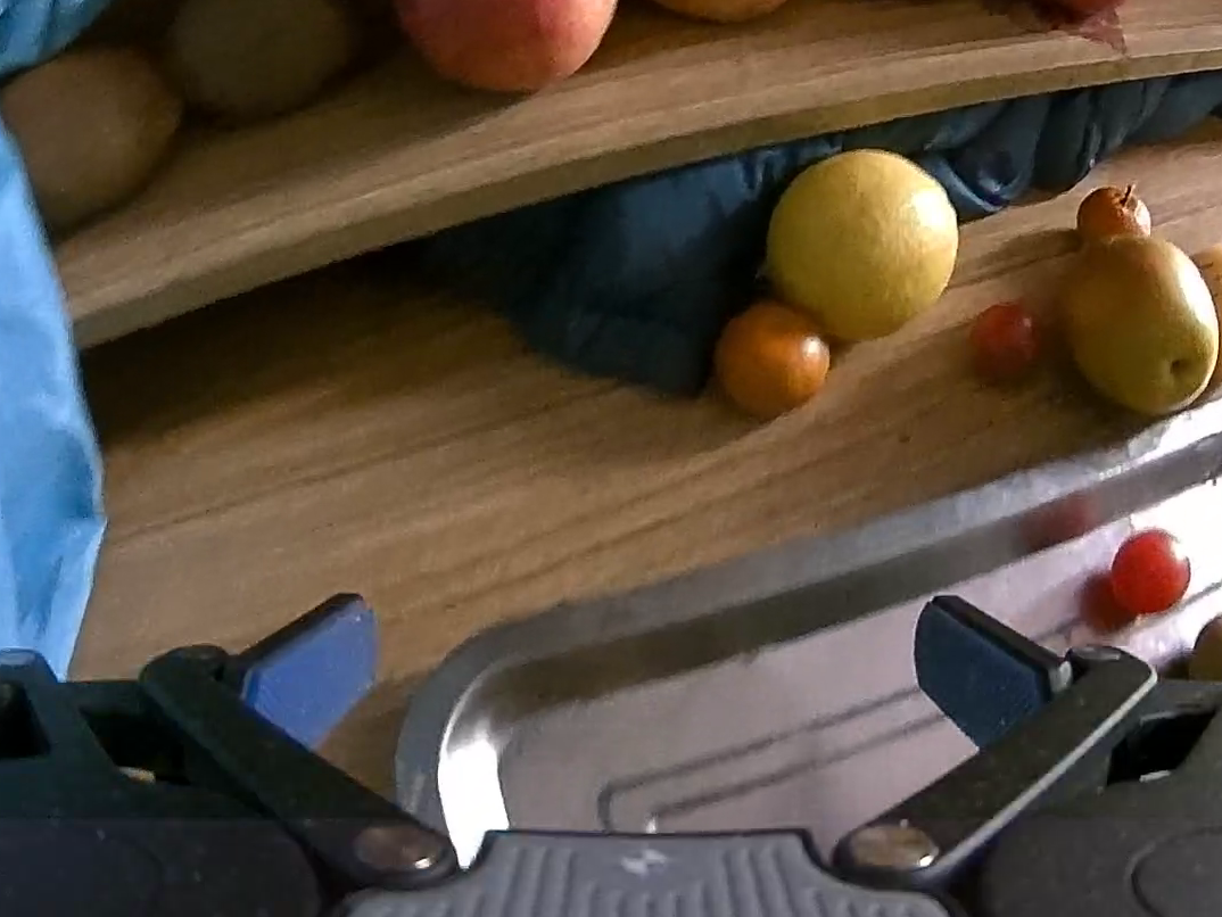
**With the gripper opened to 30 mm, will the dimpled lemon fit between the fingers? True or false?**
false

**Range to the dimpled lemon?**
~227 mm

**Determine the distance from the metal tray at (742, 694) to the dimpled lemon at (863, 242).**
~126 mm

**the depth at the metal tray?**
~200 mm

